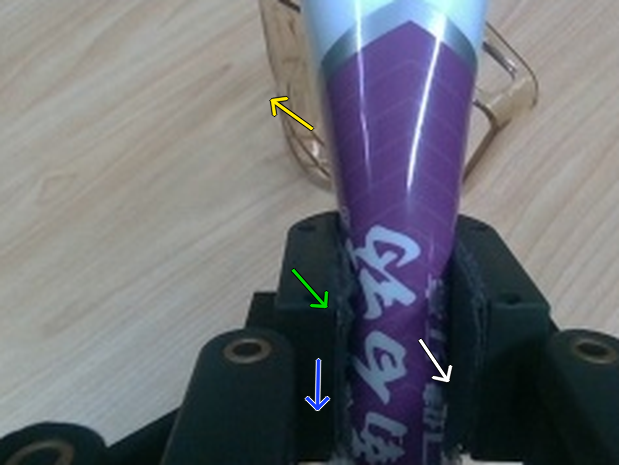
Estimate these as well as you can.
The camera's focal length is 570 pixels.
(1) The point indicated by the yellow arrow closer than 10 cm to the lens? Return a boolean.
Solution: False
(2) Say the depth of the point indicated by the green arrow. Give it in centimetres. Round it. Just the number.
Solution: 8
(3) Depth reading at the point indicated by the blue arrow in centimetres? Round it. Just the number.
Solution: 8
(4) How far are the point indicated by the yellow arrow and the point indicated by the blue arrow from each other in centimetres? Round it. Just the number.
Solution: 22
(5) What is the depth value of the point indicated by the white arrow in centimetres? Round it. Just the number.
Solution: 9
